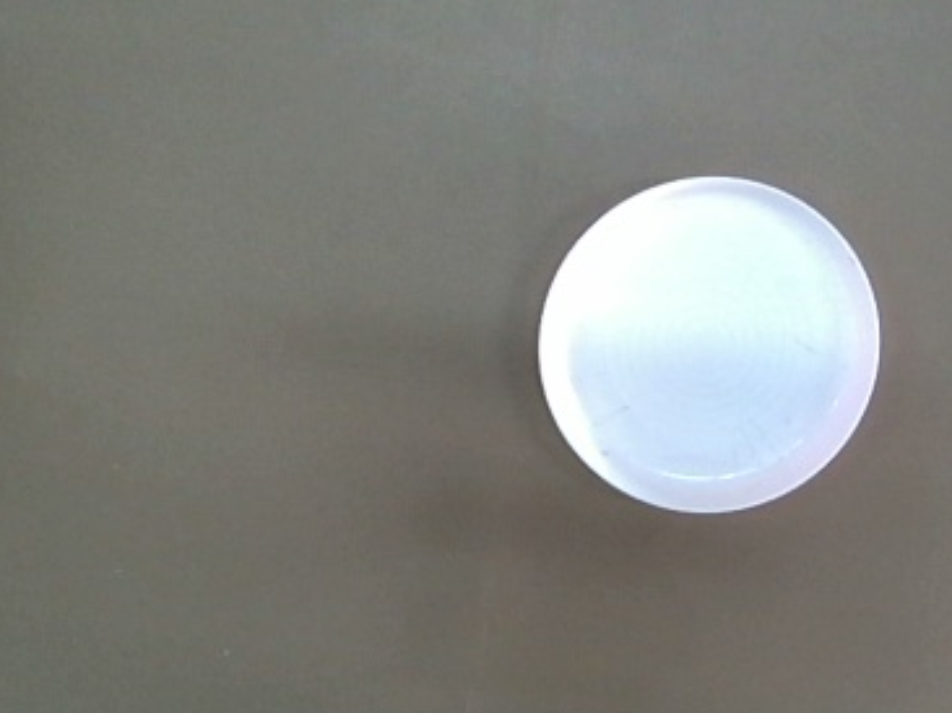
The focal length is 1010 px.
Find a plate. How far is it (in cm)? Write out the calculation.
Position in the image: (708, 323)
Edges: (539, 344), (880, 344)
Apparent span = 880 - 539 = 341 px
Real span: about 18.6 cm
Distance from the camera = focal length * real span / apparent span = 1010 * 18.6 / 341 = 55.1 cm
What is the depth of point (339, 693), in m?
0.607
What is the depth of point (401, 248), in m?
0.546
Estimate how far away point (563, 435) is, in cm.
57.2
